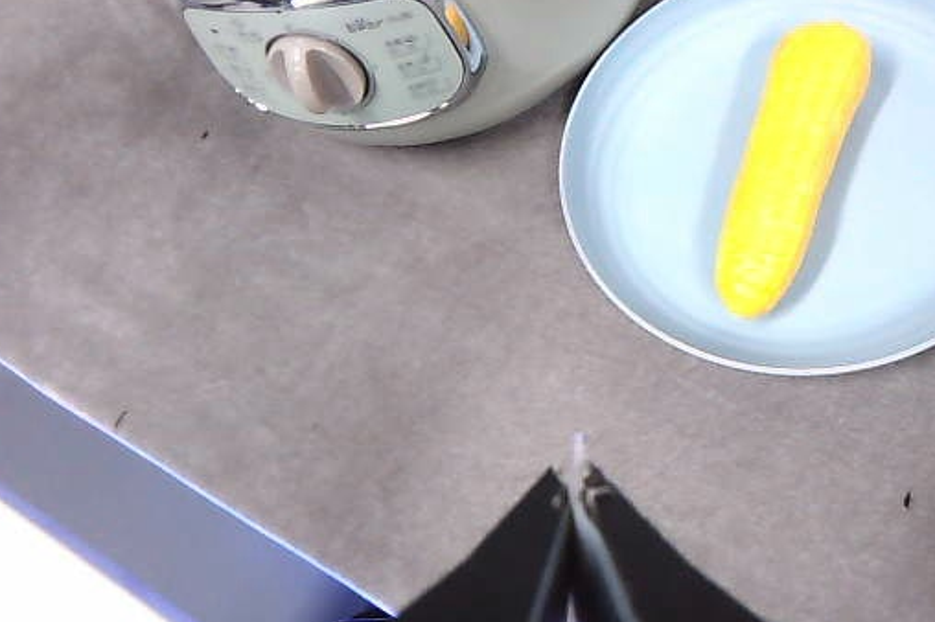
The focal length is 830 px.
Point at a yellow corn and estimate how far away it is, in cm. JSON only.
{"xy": [819, 69], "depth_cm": 34.2}
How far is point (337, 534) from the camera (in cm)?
35.2
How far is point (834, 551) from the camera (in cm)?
30.8
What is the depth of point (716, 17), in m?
0.395
